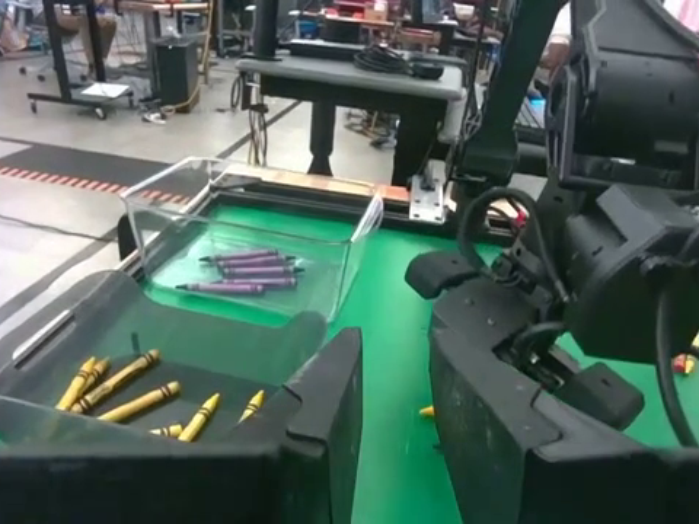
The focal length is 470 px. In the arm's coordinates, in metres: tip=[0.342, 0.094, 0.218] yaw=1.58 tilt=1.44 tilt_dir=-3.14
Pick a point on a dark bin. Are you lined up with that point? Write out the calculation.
Dark bin: at (134, 393)
Where the gripper would land if it went straight down: below the image
Offset right in the image ≈ -0.168 m
Offset up in the image ≈ 0.190 m
Image right, in the arm's axes = (cos(yaw), sin(yaw)) = (cos(1.58), sin(1.58)) = (-0.009, 1.000)
Image up, in the arm's axes = (-sin(yaw), cos(yaw)) = (-1.000, -0.009)
Move = offset right × image right + offset up × image up = -0.168 × (-0.009, 1.000) + 0.190 × (-1.000, -0.009) = (-0.188, -0.170) m
New position = tip + move = (0.342, 0.094) + (-0.188, -0.170) = (0.154, -0.076) m
Length of the move = √((-0.188)² + (-0.170)²) = 0.253 m
Lined up (within 0.02 m)? 0.253 ≥ 0.02, so no
